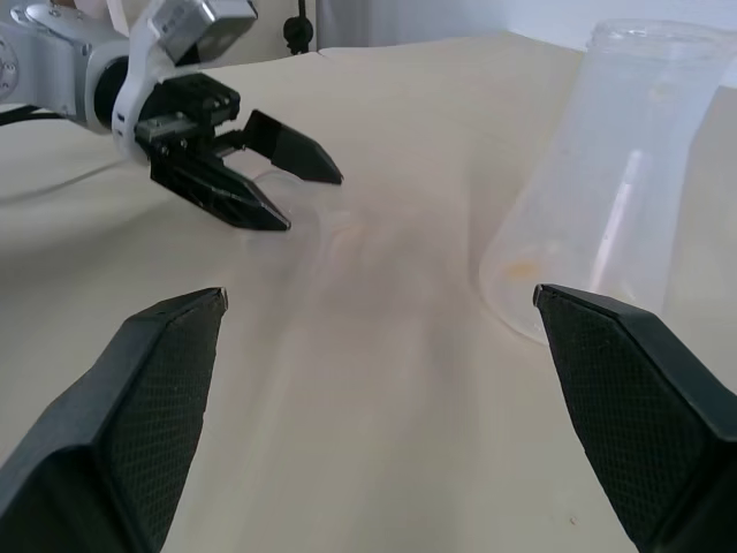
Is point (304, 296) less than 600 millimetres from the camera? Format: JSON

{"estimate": true}

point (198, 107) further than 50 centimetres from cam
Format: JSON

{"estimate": false}

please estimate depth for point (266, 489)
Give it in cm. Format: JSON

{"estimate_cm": 16.2}

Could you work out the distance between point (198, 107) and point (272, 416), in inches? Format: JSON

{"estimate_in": 6.4}

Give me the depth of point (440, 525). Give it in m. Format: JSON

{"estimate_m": 0.152}

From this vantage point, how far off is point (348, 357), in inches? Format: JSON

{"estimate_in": 8.3}

